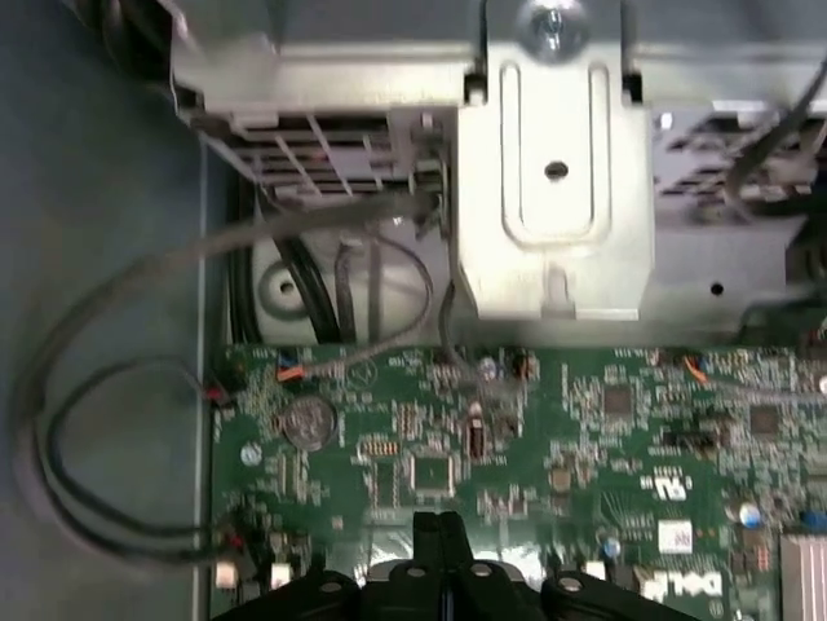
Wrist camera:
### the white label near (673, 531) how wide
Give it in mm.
Best guess: 13 millimetres.

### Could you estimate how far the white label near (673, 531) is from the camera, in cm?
I'd say 20.0 centimetres.

